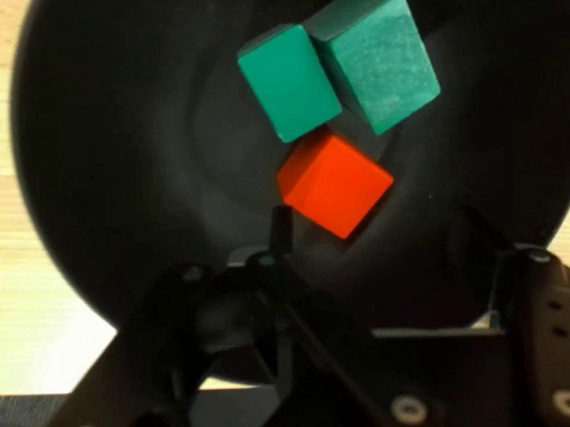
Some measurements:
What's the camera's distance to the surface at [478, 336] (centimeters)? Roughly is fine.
9
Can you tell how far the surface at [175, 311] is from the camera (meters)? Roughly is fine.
0.10
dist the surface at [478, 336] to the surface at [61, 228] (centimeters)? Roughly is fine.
13
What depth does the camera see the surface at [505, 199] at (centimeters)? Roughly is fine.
16
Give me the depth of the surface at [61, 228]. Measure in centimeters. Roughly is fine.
14
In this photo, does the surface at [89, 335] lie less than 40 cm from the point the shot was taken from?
Yes.
